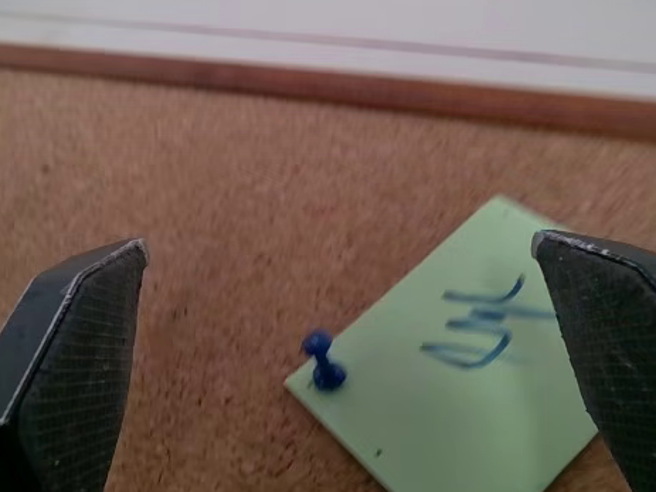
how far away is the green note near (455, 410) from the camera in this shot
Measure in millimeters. ~119 mm
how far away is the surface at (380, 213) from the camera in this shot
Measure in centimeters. ~16.1 cm
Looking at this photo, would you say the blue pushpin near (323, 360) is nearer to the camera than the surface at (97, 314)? no
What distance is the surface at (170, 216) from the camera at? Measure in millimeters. ~170 mm
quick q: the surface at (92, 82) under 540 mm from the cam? yes
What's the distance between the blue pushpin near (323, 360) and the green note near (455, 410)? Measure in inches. ~1.1 in
